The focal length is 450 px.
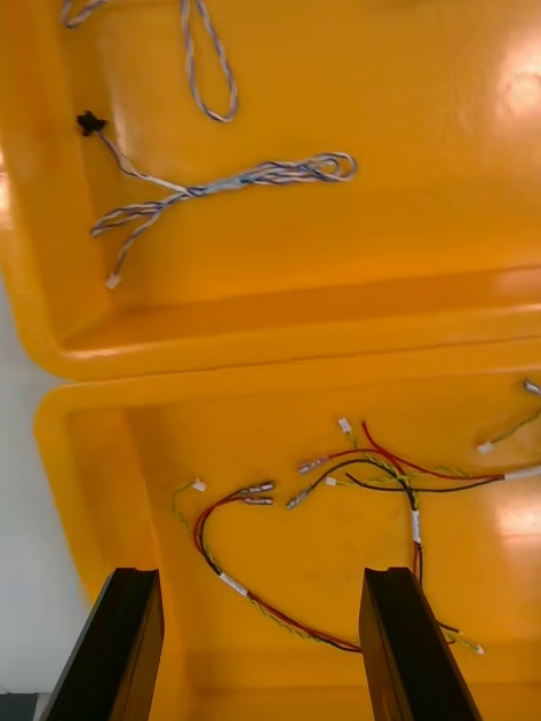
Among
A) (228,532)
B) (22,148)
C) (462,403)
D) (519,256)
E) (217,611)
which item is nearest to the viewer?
(22,148)

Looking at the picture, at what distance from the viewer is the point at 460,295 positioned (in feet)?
0.699

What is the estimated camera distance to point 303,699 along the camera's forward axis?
34.2 cm

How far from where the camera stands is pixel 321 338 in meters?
0.198

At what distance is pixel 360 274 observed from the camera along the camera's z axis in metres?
0.250

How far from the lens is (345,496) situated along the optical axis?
11.51 inches

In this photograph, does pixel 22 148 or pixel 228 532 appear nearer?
pixel 22 148

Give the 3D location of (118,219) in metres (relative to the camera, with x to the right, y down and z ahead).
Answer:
(-0.083, -0.077, 0.244)

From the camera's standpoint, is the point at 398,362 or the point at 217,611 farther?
the point at 217,611

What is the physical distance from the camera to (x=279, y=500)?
0.969 ft

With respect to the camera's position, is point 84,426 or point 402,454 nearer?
point 84,426

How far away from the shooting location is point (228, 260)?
0.250 metres

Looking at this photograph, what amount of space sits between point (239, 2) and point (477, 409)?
250 millimetres

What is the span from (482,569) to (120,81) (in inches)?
14.43

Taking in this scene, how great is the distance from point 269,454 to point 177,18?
0.786 ft

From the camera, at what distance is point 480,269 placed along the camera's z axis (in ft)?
0.810

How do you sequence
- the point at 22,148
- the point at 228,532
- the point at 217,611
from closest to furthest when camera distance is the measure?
1. the point at 22,148
2. the point at 228,532
3. the point at 217,611

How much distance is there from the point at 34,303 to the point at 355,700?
1.177 feet

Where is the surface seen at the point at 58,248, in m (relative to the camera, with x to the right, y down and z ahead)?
(-0.100, -0.053, 0.212)

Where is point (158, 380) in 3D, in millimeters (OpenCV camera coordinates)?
(-51, 9, 206)

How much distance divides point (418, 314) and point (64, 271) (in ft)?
0.541

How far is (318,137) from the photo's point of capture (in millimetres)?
229

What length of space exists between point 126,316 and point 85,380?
57mm
